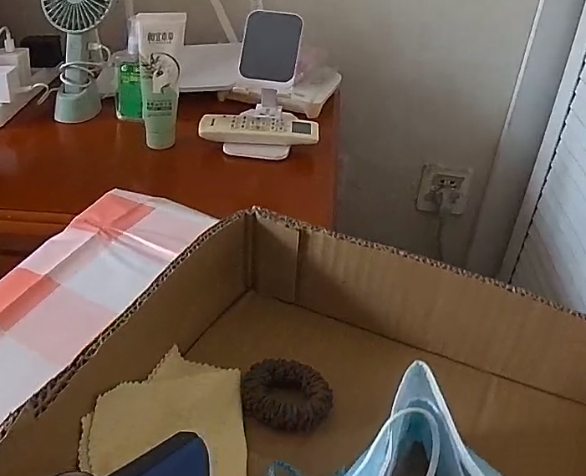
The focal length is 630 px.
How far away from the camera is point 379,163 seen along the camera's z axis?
99.2 cm

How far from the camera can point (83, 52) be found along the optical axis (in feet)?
2.32

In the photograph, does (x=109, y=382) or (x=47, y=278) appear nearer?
(x=109, y=382)

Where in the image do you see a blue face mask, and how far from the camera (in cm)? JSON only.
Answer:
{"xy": [432, 469], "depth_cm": 24.9}

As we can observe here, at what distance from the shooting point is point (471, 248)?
105.2 centimetres

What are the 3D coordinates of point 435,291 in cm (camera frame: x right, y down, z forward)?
(7.8, 2.9, 33.4)

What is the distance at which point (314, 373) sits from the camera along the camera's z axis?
1.039 ft

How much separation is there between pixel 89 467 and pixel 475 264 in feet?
2.98

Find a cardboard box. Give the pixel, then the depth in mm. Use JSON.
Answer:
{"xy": [449, 302], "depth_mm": 333}

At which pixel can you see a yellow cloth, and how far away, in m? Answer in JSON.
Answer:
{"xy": [159, 405], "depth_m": 0.297}

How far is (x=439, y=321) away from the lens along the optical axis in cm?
34.1

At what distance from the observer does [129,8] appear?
834 millimetres

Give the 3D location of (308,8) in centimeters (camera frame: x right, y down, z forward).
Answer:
(1.1, -32.7, 85.1)

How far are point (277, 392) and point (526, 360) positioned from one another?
0.459 feet

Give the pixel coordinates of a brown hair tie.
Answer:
[286, 392]

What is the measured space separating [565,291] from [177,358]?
0.63 meters

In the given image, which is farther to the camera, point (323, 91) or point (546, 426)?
point (323, 91)

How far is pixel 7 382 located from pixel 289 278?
0.18 meters

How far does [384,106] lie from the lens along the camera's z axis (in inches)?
36.74

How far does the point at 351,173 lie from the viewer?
3.290 ft

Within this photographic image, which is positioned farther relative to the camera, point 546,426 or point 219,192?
point 219,192
